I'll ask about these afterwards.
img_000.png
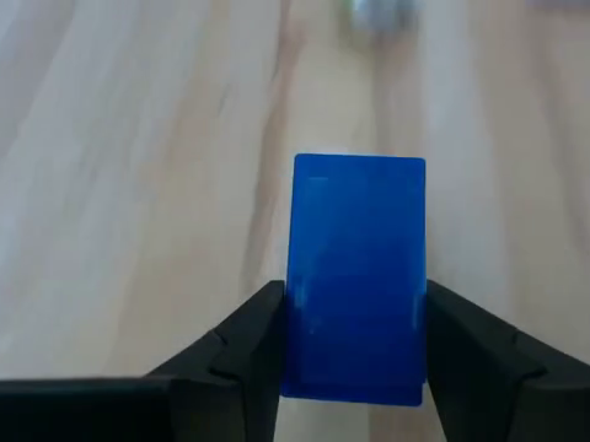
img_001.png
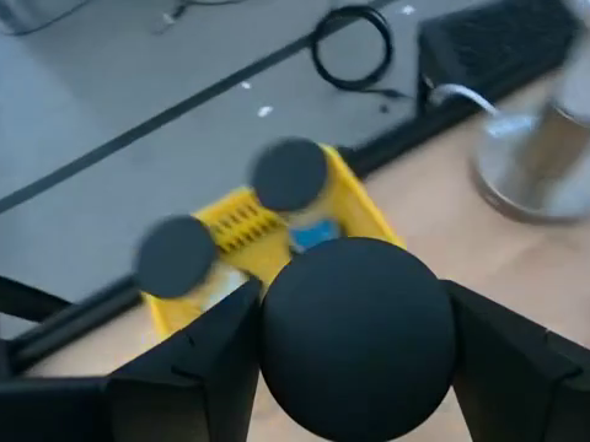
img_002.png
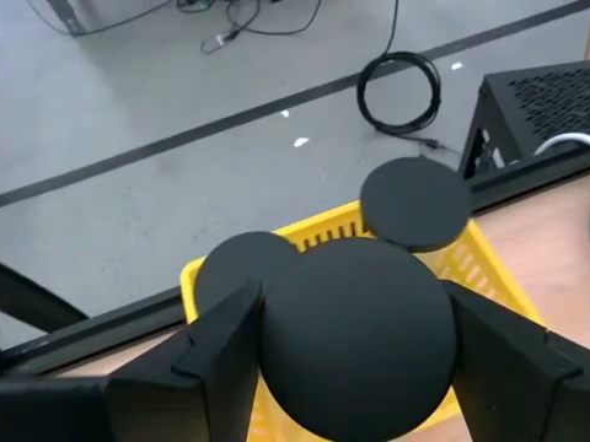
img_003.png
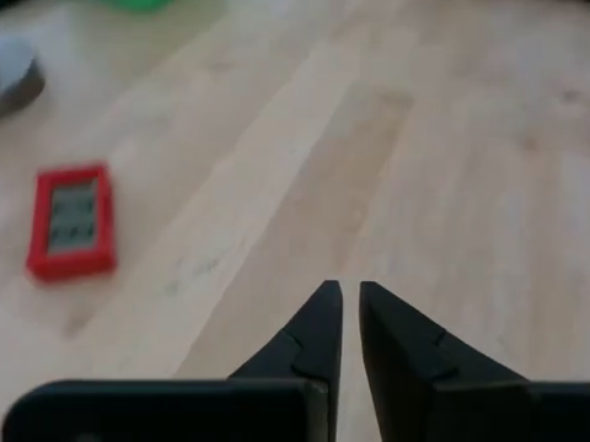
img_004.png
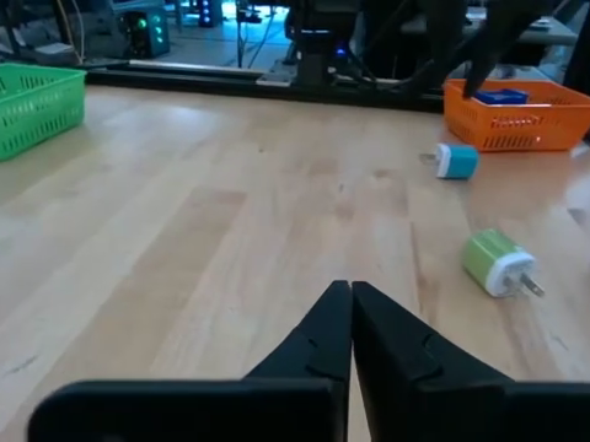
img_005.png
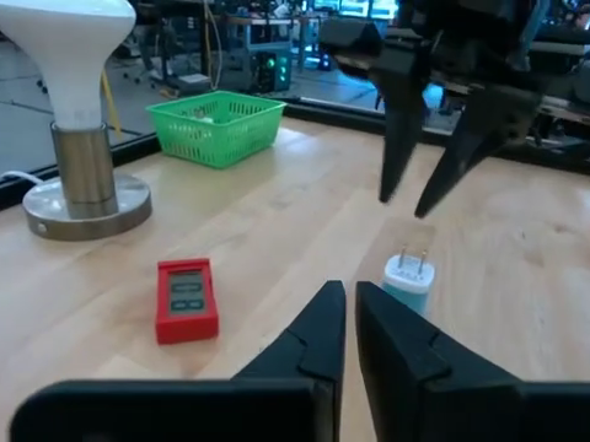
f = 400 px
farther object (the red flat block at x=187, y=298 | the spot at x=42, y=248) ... spot at x=42, y=248
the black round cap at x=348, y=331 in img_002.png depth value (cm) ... 8.5
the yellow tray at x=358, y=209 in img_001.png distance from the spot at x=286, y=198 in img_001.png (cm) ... 7.0
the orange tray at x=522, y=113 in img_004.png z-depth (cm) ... 40.6
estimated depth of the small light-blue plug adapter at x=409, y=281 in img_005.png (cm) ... 23.0
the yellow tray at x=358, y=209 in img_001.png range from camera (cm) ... 26.0
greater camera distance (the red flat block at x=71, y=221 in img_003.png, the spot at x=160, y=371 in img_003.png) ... red flat block at x=71, y=221 in img_003.png
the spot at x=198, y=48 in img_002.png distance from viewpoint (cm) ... 207.0
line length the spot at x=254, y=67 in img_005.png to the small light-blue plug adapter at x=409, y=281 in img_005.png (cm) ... 423.3
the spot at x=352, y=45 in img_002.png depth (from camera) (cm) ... 186.0
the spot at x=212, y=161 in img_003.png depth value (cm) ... 24.2
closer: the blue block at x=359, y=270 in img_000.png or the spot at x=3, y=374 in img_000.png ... blue block at x=359, y=270 in img_000.png
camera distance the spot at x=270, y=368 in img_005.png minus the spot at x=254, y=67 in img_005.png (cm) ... -405.0
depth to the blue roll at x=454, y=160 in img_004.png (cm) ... 36.5
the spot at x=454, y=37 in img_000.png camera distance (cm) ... 17.6
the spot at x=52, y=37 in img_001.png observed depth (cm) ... 221.9
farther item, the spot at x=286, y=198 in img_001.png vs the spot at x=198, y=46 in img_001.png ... spot at x=198, y=46 in img_001.png
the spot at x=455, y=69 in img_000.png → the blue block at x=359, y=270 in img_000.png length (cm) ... 12.0
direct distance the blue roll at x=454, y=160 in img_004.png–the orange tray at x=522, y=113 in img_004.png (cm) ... 11.4
